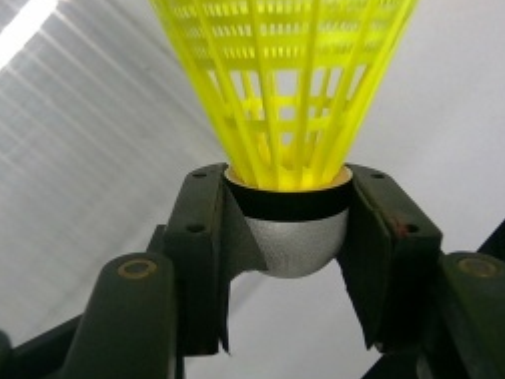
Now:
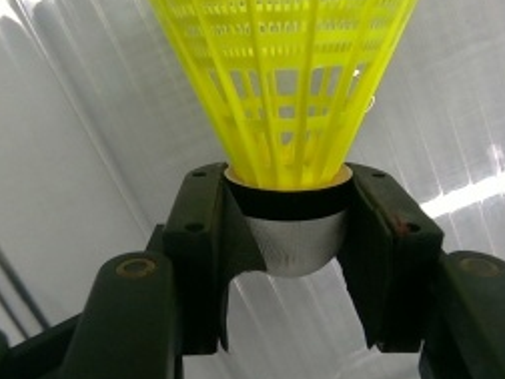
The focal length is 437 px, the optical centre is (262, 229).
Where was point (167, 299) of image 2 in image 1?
on the gripper
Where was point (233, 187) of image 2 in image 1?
on the gripper
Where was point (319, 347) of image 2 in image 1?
out of view
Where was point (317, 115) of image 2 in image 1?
moved
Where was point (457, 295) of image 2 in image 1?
on the gripper
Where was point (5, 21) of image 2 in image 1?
out of view
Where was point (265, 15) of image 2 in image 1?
moved
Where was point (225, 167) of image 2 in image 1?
on the gripper
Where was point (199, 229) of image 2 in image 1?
on the gripper
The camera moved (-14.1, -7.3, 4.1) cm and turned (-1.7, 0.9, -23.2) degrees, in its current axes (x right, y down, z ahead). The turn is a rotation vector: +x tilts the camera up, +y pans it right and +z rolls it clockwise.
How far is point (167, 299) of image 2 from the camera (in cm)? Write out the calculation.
Match in image 1: it moves with the camera, so can't triangulate
Depth by eye ~ 6.8 cm
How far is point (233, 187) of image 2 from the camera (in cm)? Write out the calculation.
Match in image 1: it moves with the camera, so can't triangulate
Depth by eye ~ 9.4 cm
